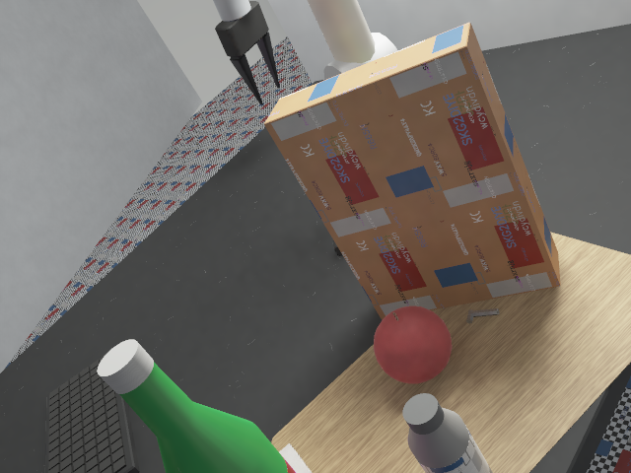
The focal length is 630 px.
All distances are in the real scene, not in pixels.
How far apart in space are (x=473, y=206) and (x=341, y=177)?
0.14 metres

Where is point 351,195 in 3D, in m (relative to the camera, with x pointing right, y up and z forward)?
(0.038, 0.044, 0.674)

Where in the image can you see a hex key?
(481, 313)

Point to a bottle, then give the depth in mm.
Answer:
(441,439), 496 mm

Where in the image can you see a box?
(420, 177)

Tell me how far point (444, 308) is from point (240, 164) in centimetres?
82.9

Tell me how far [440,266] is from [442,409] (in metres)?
0.23

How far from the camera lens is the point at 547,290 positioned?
0.69 metres

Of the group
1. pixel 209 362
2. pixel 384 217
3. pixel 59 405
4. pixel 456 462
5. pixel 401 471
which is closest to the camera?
pixel 456 462

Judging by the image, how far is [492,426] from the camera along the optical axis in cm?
58.8

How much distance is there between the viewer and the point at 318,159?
0.66 meters

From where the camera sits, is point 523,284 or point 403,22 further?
point 403,22

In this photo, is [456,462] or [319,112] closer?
[456,462]

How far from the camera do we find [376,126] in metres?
0.61

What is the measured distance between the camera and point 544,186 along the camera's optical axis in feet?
2.74

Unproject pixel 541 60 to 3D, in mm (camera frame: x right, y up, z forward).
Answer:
(405, 315, 1130)

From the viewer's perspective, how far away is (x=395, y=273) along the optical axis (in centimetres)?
72.9

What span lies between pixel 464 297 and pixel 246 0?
2.542 feet

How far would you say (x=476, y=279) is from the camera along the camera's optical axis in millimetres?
705

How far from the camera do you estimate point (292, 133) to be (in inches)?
25.31
